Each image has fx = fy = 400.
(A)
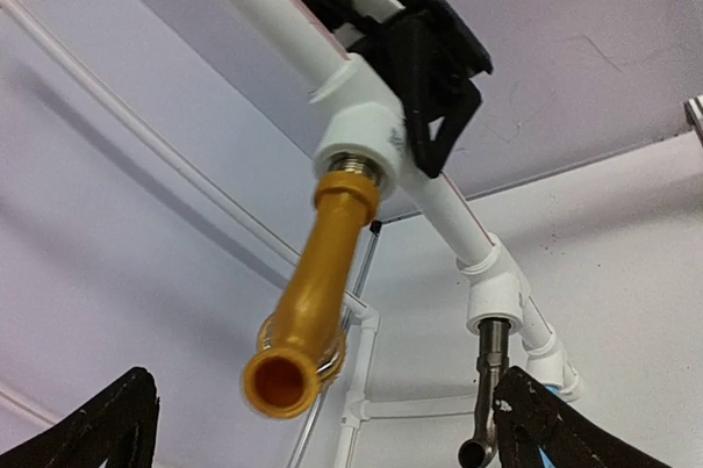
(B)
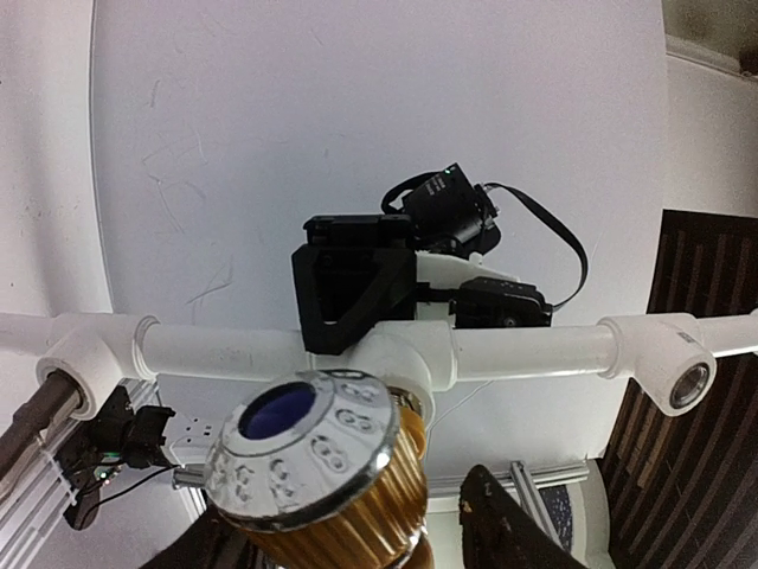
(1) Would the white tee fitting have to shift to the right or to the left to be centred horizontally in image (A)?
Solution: Left.
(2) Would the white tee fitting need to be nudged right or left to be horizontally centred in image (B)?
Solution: Left.
